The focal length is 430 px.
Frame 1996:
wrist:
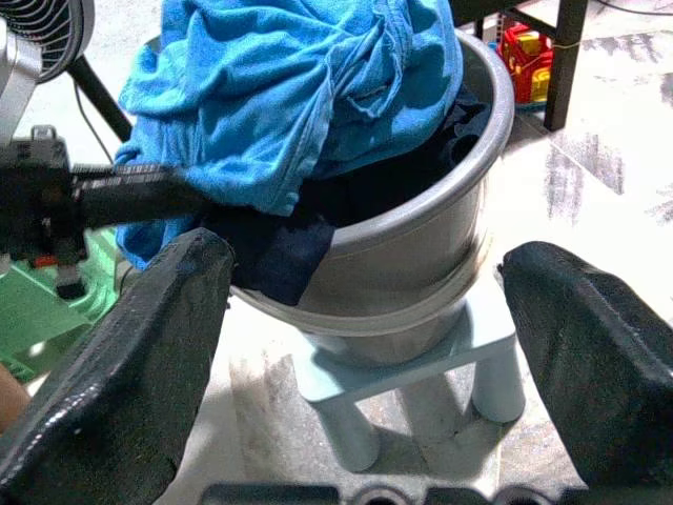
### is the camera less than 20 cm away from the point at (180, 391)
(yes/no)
yes

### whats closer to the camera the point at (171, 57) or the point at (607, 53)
point at (171, 57)

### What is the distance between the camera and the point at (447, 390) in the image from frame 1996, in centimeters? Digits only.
75.2

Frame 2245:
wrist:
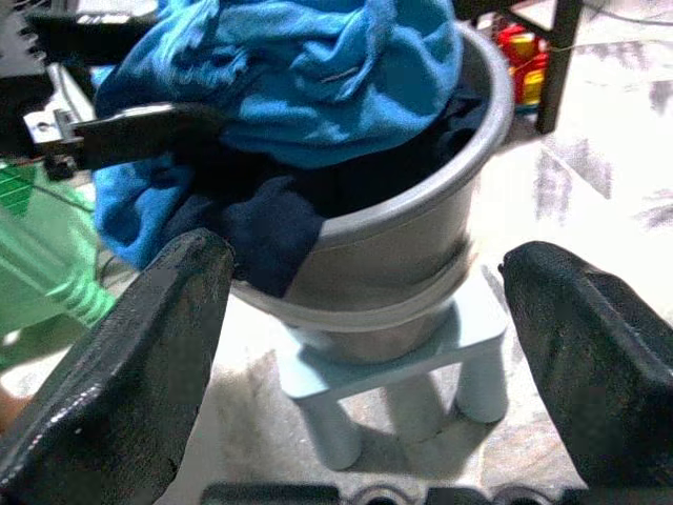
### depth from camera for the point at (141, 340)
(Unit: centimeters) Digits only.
6.1

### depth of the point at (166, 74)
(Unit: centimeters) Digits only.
23.0

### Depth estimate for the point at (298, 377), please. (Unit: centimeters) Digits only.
55.6

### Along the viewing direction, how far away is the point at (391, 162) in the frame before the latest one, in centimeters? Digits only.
30.5

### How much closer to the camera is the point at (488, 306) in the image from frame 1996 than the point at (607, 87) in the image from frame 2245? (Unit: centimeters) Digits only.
58.1

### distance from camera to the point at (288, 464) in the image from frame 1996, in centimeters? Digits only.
75.5

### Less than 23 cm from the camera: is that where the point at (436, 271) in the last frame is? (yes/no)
no

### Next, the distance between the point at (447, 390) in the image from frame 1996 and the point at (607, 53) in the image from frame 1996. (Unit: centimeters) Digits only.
108.8

